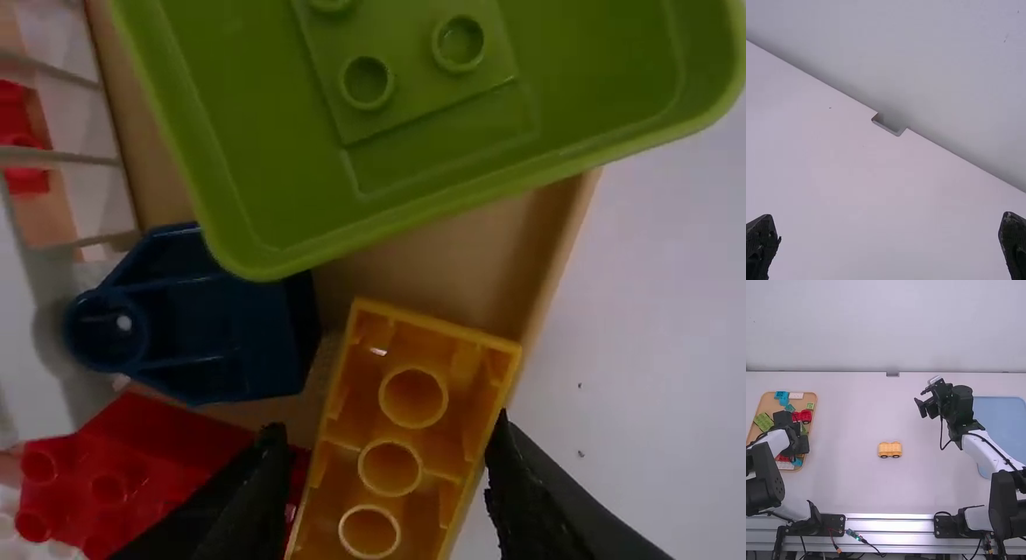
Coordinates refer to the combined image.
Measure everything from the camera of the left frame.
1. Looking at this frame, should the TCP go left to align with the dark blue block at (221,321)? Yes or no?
yes
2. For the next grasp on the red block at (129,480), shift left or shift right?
left
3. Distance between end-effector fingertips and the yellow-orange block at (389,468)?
0.4 centimeters
